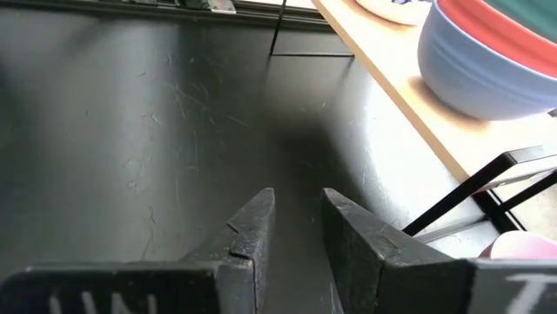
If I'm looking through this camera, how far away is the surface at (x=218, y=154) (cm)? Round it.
The camera is 36 cm from the surface at (x=218, y=154).
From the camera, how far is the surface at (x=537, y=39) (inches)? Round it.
The surface at (x=537, y=39) sits about 7 in away.
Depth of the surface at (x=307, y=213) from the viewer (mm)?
The surface at (x=307, y=213) sits about 337 mm away.
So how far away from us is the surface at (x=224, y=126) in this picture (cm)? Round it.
39 cm.
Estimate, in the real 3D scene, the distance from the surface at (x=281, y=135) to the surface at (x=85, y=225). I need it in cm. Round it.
About 26 cm apart.
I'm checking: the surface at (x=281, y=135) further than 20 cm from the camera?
yes
